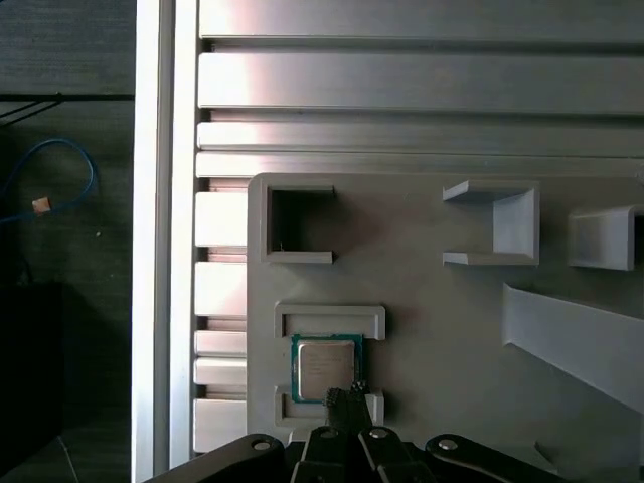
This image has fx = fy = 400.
the surface at column 610, row 138 z-depth (inches):
9
the surface at column 619, row 231–the surface at column 33, row 171 distance (inches):
53
d(the surface at column 610, row 138, the surface at column 531, row 441) (inches):
7
the surface at column 513, row 119 depth from viewpoint (inches):
9
the surface at column 400, row 397 distance from viewpoint (inches):
9
measured depth of the surface at column 619, row 231 (inches):
7
dist the surface at column 400, row 397 to the surface at column 420, row 436 (inches):
1
